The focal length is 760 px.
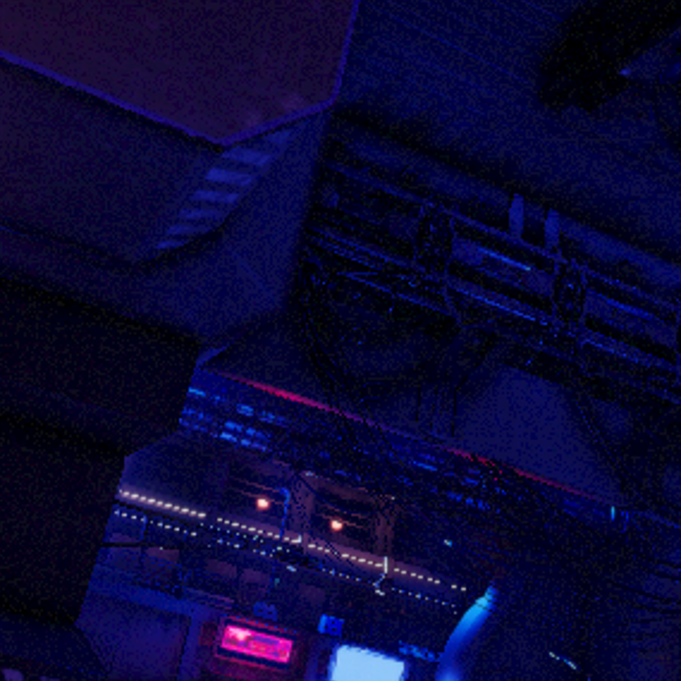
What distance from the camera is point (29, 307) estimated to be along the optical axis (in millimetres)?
8682

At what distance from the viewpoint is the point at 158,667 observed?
3120 cm

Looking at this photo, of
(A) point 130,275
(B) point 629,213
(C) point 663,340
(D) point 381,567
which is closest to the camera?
(A) point 130,275

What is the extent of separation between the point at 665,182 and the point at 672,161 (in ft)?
8.77

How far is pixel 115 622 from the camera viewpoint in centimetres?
3079

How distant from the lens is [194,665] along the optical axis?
1258 inches

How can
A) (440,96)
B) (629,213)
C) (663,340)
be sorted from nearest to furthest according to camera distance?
(440,96), (663,340), (629,213)

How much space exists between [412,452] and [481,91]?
20.7 m

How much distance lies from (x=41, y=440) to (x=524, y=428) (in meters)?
10.4

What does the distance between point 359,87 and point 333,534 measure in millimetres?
32931

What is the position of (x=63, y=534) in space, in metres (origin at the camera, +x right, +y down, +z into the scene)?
(-3.21, 2.17, 8.81)

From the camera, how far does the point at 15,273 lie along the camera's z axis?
847 cm

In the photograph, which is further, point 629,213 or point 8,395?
point 629,213

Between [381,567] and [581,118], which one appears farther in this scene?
[381,567]

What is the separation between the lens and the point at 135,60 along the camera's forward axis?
504 cm

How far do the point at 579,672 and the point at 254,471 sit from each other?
1744 cm

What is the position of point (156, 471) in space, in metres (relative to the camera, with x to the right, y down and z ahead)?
(-9.43, 6.42, 38.88)

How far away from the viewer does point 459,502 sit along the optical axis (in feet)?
110

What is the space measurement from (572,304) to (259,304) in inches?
227

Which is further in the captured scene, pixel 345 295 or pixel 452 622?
pixel 452 622

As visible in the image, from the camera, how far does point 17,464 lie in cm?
873

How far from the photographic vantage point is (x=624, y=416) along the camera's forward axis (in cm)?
1769

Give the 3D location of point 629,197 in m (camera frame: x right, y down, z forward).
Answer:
(5.15, -2.68, 14.18)
